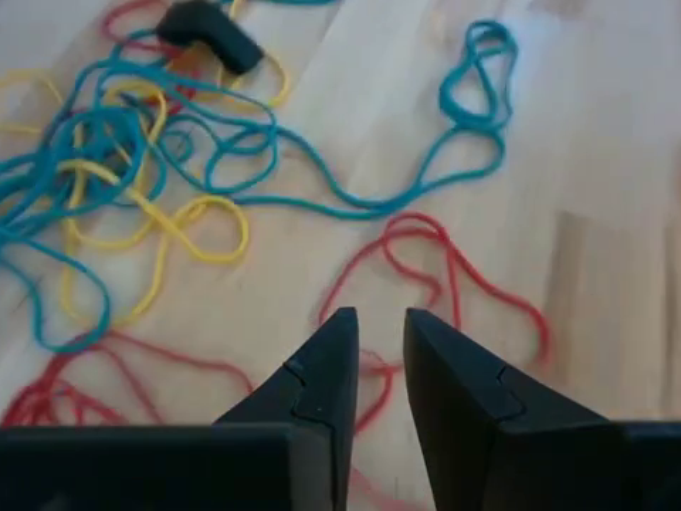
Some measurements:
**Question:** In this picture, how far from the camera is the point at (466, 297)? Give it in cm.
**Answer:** 17.4 centimetres

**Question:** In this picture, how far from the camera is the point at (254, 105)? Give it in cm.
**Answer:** 21.9 centimetres

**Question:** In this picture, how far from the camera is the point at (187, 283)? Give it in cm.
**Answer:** 17.7 centimetres

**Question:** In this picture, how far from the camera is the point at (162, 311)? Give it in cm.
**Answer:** 17.2 centimetres

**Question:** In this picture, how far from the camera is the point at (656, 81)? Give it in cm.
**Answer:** 22.8 centimetres

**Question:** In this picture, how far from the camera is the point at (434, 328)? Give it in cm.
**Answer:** 9.3 centimetres

